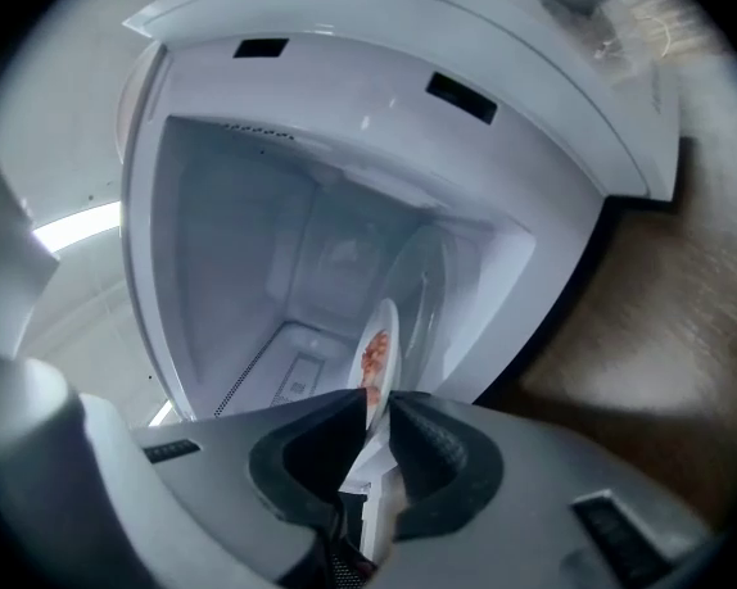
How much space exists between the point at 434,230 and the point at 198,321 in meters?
0.23

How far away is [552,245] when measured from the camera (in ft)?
0.19

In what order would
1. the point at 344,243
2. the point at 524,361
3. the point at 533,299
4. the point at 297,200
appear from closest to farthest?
the point at 533,299
the point at 524,361
the point at 297,200
the point at 344,243

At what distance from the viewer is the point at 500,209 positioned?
5.8cm

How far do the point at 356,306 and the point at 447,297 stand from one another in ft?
0.88

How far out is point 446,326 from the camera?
0.350 feet

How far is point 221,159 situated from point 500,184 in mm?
149

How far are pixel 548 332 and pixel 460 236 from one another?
83mm

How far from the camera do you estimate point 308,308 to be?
380 millimetres

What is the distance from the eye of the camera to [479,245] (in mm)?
98

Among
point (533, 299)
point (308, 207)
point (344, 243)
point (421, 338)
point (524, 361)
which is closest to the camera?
point (533, 299)

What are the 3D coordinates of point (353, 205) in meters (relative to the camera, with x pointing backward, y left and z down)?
(-0.287, 0.024, -0.138)

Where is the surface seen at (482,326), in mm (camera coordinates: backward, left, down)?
(-78, -51, 15)

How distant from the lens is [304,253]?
0.33 meters

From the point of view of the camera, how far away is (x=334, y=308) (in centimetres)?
37.8

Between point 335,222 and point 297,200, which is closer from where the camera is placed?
point 297,200

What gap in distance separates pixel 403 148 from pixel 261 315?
0.956ft

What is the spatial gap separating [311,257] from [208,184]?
9.37 inches

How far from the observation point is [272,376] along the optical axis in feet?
0.91

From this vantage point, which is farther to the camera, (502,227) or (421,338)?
(421,338)

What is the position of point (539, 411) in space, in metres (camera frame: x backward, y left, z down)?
(-0.069, -0.086, 0.060)

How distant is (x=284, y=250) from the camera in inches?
11.41
